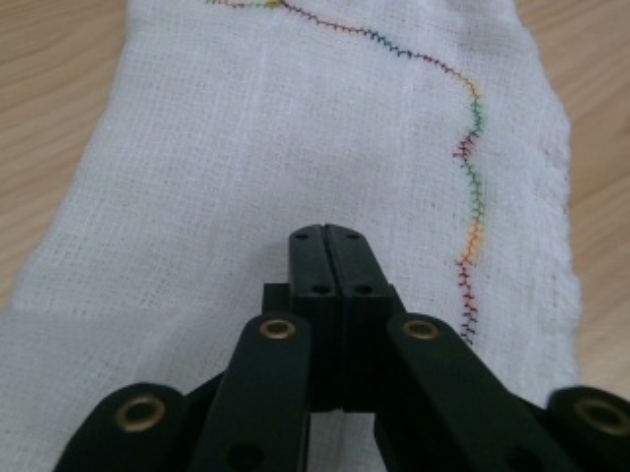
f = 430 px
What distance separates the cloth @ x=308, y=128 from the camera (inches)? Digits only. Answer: 5.6
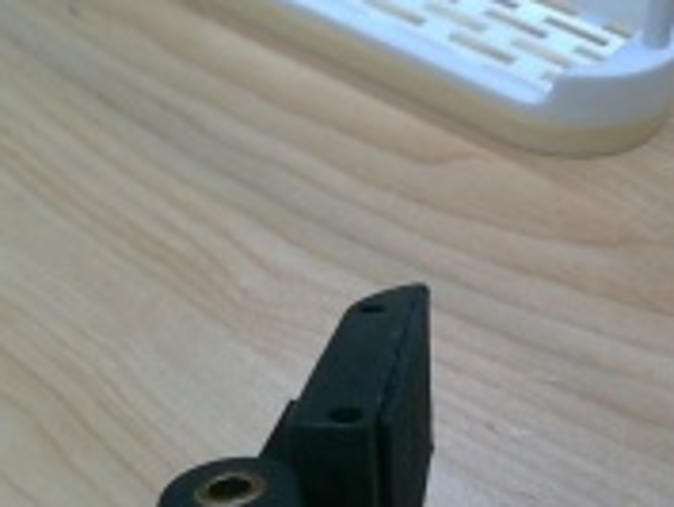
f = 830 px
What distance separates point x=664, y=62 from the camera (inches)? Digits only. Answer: 8.1
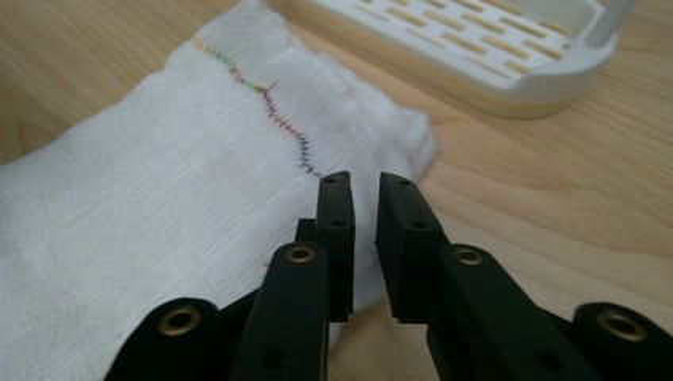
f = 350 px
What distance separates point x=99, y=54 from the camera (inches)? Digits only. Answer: 7.1
